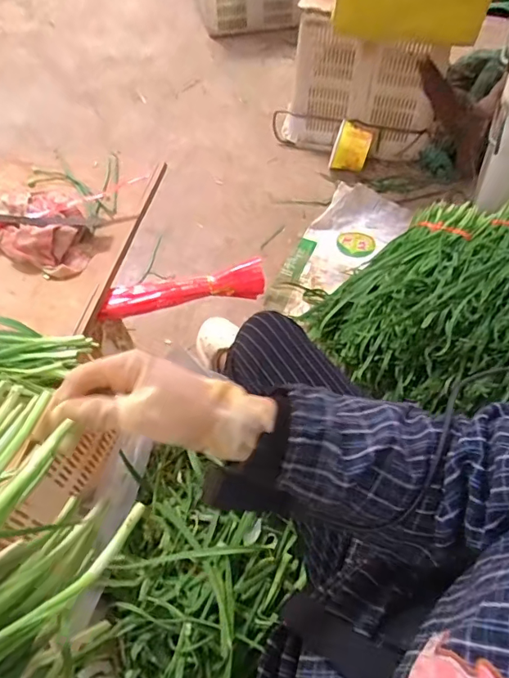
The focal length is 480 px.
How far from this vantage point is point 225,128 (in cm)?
155.4

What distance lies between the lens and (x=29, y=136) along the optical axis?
5.096 ft

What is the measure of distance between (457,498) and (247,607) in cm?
39.4

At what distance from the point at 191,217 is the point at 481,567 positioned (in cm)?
117.4

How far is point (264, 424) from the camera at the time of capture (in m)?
0.345

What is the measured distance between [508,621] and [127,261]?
44.62 inches

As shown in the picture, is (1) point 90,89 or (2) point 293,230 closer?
(2) point 293,230

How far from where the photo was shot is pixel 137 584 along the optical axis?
24.81 inches

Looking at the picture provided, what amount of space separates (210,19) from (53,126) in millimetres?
759

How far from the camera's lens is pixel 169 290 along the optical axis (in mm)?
707

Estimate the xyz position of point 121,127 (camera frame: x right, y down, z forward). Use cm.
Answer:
(-43.8, -69.4, 160.1)

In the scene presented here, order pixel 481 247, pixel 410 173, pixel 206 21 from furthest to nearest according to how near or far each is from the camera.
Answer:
pixel 206 21, pixel 410 173, pixel 481 247

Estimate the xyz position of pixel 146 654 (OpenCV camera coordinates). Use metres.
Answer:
(-0.141, 0.409, 0.613)

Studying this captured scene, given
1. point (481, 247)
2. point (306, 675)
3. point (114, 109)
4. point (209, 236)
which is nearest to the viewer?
point (306, 675)

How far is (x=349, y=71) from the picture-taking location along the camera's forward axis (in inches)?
52.69

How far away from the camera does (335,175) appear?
1459 mm

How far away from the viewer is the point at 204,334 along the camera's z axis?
105.7 cm

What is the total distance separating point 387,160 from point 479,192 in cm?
40.7

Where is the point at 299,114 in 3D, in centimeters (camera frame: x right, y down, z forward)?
(13.8, -68.3, 149.7)

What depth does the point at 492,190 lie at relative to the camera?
116.1cm

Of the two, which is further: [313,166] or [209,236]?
[313,166]

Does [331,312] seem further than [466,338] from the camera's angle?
Yes

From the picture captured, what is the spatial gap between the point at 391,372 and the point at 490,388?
193mm
